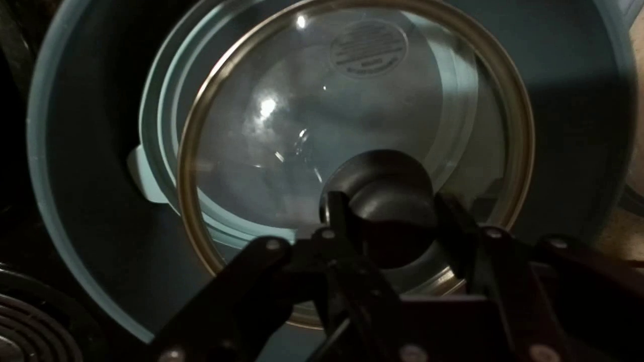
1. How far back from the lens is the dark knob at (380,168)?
around 167 millimetres
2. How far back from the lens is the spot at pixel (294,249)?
around 125 millimetres
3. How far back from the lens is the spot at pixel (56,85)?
around 157 millimetres
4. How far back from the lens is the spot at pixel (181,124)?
around 222 millimetres
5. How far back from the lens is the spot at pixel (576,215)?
around 232 millimetres
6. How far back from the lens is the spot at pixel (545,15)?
around 201 millimetres
